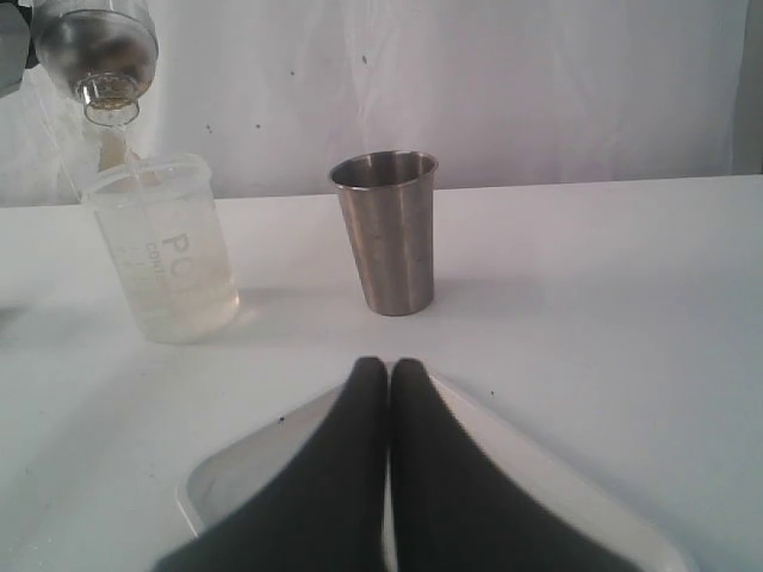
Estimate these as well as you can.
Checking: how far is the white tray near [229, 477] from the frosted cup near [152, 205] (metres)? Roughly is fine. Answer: 0.21 m
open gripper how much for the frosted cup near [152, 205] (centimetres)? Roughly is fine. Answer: 9 cm
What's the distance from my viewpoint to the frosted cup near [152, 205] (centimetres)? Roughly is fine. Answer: 45 cm
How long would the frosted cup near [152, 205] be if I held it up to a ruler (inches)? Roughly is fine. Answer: 6 in
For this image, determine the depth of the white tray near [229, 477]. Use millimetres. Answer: 363 mm
